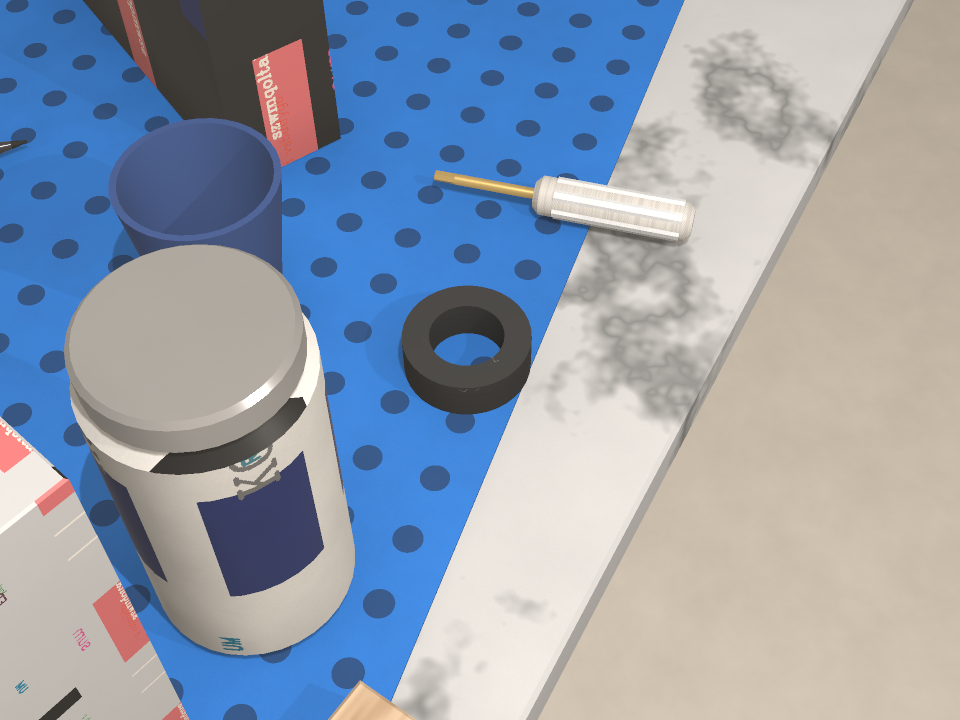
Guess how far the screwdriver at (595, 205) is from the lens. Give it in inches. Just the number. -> 23.3
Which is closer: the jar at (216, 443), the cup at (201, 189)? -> jar
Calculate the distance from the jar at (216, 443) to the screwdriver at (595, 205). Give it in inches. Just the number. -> 10.8
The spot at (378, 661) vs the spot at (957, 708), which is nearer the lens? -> spot at (378, 661)
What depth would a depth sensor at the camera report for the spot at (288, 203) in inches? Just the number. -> 24.3
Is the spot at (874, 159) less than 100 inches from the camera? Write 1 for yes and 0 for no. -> 1
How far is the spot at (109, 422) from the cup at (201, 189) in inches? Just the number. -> 8.4
